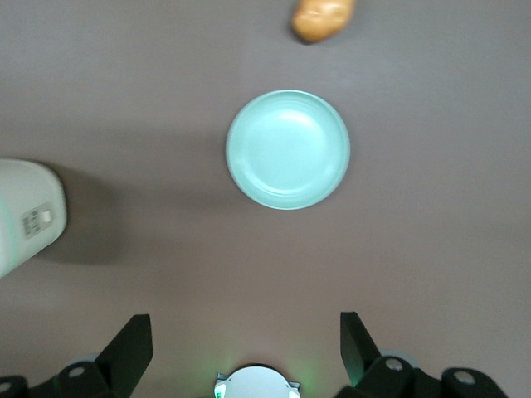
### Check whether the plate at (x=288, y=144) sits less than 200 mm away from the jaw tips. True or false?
false

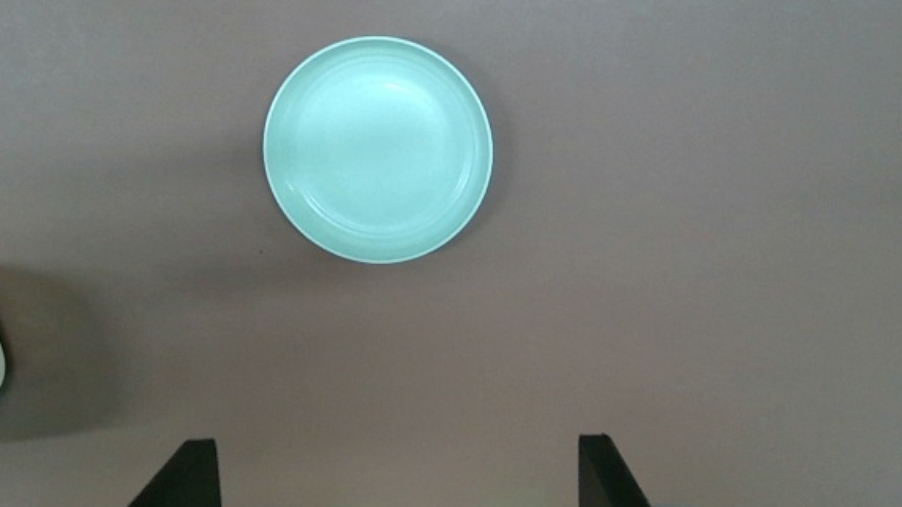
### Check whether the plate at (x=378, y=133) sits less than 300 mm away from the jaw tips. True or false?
false

